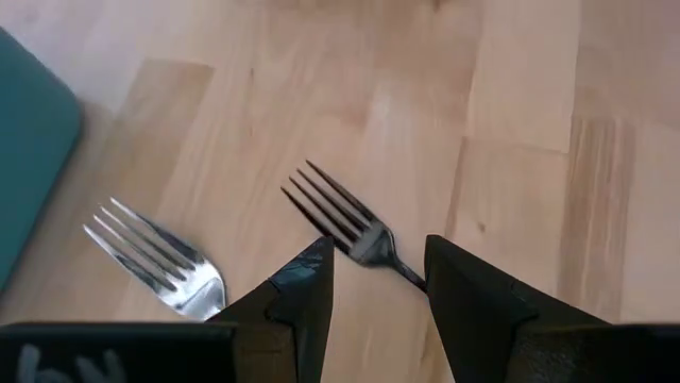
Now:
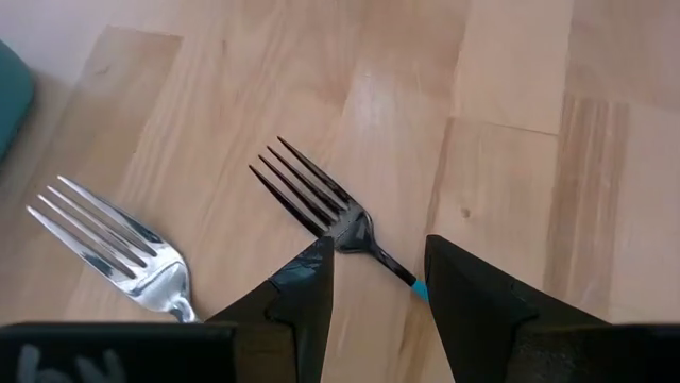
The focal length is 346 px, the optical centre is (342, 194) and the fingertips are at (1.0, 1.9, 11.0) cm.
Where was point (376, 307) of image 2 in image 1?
[399, 319]
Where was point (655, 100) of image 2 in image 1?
[659, 119]
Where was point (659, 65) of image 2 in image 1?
[662, 85]
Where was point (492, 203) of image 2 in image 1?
[506, 219]
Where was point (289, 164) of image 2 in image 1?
[317, 185]
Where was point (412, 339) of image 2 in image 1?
[433, 349]
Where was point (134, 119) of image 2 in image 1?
[171, 145]
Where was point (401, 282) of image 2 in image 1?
[421, 294]
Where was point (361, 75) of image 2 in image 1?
[380, 99]
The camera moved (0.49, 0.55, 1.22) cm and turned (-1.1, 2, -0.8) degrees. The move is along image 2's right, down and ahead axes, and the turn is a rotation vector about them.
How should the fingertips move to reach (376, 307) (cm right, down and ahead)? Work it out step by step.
Match in image 1: (399, 319)
Lens distortion: small
Corrected for the turn = (399, 319) rotated by (1.1, -2, 0.8) degrees = (385, 312)
Parallax in x = 385 − 376 = 9 px, too small to triangulate
Estimated depth ≈ 13.8 cm
Right of the camera = (x − centre x) × depth ÷ focal length = (376 − 342) × 13.8 ÷ 346 = 1.4 cm
Down from the camera = (y − centre y) × depth ÷ focal length = (307 − 194) × 13.8 ÷ 346 = 4.5 cm
From the fingertips = (right, down, depth) − fingertips = (1.4, 4.5, 13.8) − (1.0, 1.9, 11.0) = (0.4, 2.6, 2.8) cm
Between the fingers? no
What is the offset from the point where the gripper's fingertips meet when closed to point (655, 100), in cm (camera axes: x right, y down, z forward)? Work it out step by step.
Match in image 1: (659, 119)
Lens distortion: small
Corrected for the turn = (659, 119) rotated by (1.1, -2, 0.8) degrees = (640, 119)
Parallax in y = 119 − 100 = 19 px
Pixels from centre = 119 − 194 = -75 px
Depth = (focal length × move down − pixels from centre × move ahead) ÷ parallax = (346 × 0.55 − (-75) × 1.22) ÷ 19 = (190.3 − (-91.5)) ÷ 19 = 281.8 ÷ 19 = 14.8 cm
Right of the camera ≈ 13.6 cm
Down from the camera ≈ -4.1 cm
From the fingertips = (right, down, depth) − fingertips = (13.6, -4.1, 14.8) − (1.0, 1.9, 11.0) = (12.6, -6.0, 3.8) cm
Between the fingers? no
